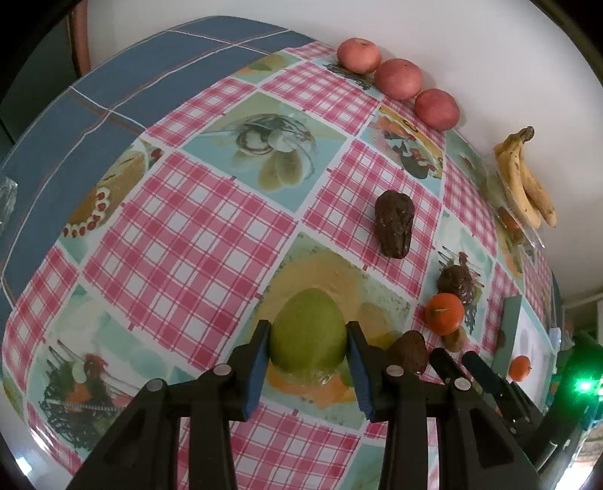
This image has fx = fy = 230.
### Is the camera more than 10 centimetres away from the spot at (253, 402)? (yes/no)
No.

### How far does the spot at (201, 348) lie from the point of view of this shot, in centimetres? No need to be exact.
13 centimetres.

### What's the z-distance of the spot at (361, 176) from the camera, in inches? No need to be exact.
8 inches.

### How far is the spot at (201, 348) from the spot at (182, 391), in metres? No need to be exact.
0.07 metres.

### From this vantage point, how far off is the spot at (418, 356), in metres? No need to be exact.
0.14 metres.

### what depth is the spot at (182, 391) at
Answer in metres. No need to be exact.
0.06 metres.

